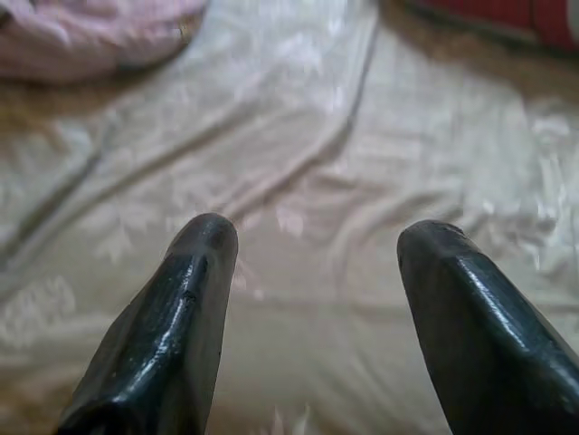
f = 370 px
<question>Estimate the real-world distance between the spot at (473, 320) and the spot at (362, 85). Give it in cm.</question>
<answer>53.2 centimetres</answer>
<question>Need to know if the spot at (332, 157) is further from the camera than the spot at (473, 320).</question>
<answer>Yes</answer>
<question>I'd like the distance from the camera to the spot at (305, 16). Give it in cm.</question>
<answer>61.7 centimetres</answer>
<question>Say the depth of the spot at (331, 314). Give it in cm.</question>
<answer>35.1 centimetres</answer>
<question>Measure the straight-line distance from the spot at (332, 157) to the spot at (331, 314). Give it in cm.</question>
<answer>20.0 centimetres</answer>
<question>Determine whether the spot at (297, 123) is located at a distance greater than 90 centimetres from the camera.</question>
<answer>No</answer>
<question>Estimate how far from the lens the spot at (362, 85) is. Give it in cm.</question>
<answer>54.4 centimetres</answer>
